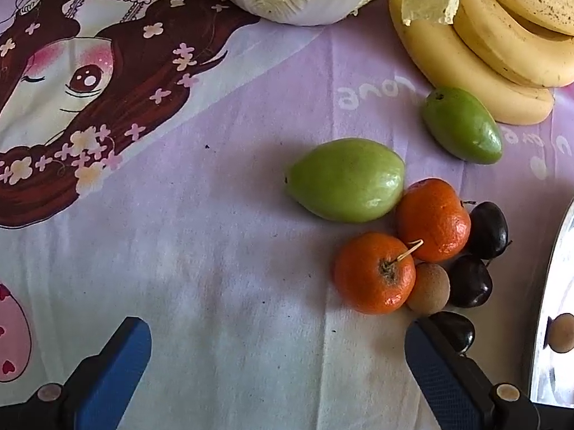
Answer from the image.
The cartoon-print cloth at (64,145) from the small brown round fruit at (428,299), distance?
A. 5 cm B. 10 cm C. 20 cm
C

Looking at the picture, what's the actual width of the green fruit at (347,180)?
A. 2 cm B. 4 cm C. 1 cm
B

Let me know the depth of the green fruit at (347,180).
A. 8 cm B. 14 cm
B

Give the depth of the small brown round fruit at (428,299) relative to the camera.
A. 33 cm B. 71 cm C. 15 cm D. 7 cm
C

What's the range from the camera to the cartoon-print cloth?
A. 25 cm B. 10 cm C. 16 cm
C

